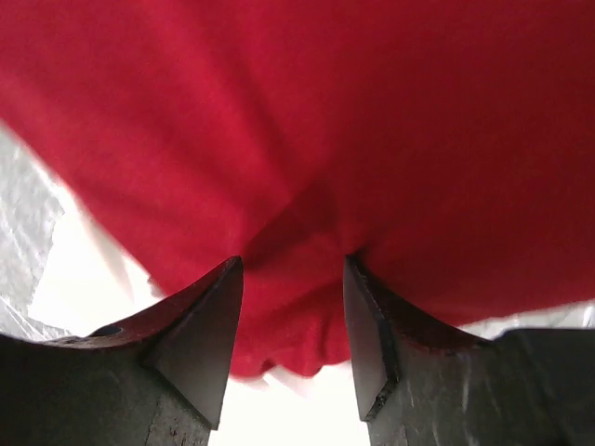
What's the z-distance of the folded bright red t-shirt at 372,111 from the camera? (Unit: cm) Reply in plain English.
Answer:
The folded bright red t-shirt at 372,111 lies at roughly 11.6 centimetres from the camera.
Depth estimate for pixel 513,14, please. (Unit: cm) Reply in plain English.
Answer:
Pixel 513,14 lies at roughly 9.4 centimetres from the camera.
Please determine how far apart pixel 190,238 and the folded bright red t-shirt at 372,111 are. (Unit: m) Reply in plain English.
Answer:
The estimated distance from the folded bright red t-shirt at 372,111 to pixel 190,238 is 0.101 metres.
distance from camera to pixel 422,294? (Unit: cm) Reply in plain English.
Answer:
Pixel 422,294 is at a depth of 14.2 centimetres.
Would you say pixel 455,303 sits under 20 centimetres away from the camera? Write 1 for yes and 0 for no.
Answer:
1
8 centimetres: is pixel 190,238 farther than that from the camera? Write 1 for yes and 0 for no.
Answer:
1
